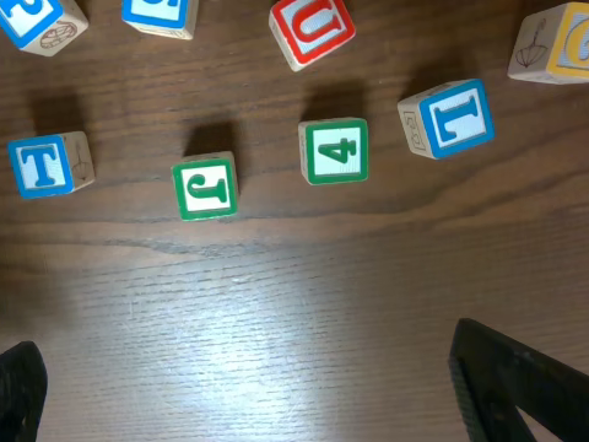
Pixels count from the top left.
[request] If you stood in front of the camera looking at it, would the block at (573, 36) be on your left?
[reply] yes
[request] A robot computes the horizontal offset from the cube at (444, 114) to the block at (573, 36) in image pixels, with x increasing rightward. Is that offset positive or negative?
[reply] positive
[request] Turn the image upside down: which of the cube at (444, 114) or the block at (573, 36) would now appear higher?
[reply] the cube
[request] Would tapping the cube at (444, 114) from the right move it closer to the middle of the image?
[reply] yes
